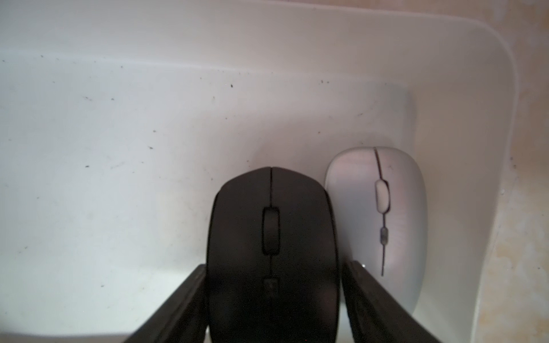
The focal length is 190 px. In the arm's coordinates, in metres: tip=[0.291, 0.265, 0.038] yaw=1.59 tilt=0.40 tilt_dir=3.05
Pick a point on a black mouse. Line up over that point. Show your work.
Black mouse: pixel (272, 237)
Spot straight below the gripper: (276, 279)
Error right in the picture ≈ -0.003 m
Error up in the picture ≈ 0.026 m
Picture right, in the arm's axes = (cos(yaw), sin(yaw)) = (cos(1.59), sin(1.59)) = (-0.019, 1.000)
Picture up, in the arm's axes = (-sin(yaw), cos(yaw)) = (-1.000, -0.019)
Move = error right × picture right + error up × picture up = -0.003 × (-0.019, 1.000) + 0.026 × (-1.000, -0.019) = (-0.026, -0.003) m
Target = tip + move = (0.291, 0.265) + (-0.026, -0.003) = (0.265, 0.262) m
Length of the move = √((-0.026)² + (-0.003)²) = 0.026 m
Lined up to begin with (within 0.02 m)? 0.026 ≥ 0.02, so no
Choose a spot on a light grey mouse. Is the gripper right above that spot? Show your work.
Light grey mouse: pixel (377, 213)
Spot straight below the gripper: (276, 279)
Error right in the picture ≈ 0.051 m
Error up in the picture ≈ 0.030 m
Picture right, in the arm's axes = (cos(yaw), sin(yaw)) = (cos(1.59), sin(1.59)) = (-0.019, 1.000)
Picture up, in the arm's axes = (-sin(yaw), cos(yaw)) = (-1.000, -0.019)
Move = error right × picture right + error up × picture up = 0.051 × (-0.019, 1.000) + 0.030 × (-1.000, -0.019) = (-0.031, 0.050) m
Target = tip + move = (0.291, 0.265) + (-0.031, 0.050) = (0.260, 0.315) m
Length of the move = √((-0.031)² + 0.050²) = 0.059 m
Lined up (within 0.02 m)? 0.059 ≥ 0.02, so no
